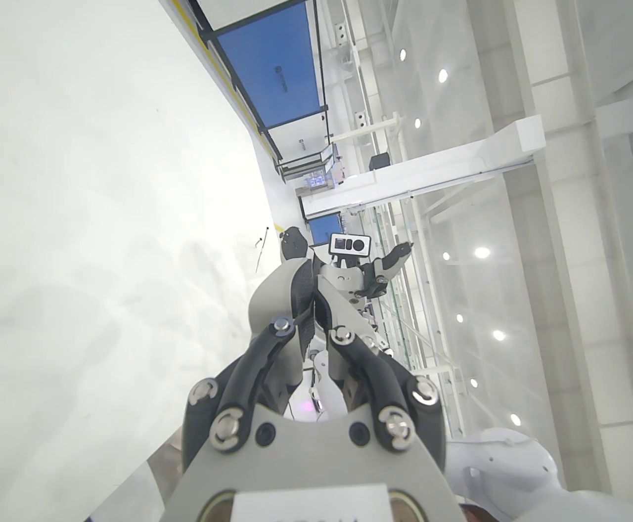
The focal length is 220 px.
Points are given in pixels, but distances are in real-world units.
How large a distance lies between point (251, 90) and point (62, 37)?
225.6 centimetres

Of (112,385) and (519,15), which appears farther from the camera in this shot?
(519,15)

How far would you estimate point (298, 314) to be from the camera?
0.353ft

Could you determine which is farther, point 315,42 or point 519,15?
point 519,15

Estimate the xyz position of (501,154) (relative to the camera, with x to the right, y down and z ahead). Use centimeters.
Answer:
(230.0, -135.2, 266.7)

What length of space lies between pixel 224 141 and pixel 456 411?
5.624m

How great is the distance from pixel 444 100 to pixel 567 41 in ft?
4.031

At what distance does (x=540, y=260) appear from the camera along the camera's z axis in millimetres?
2808

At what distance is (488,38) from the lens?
2.805m

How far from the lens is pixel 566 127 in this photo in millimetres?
2423

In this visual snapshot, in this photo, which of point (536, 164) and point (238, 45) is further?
point (536, 164)

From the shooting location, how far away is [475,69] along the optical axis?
2.933 meters

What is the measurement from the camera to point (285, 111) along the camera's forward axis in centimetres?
222.8

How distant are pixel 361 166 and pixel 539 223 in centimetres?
276.2

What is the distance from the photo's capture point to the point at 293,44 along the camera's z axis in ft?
5.434

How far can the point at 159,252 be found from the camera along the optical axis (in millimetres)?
232

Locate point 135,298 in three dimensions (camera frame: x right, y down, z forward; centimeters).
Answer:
(-15.4, 2.8, 19.4)
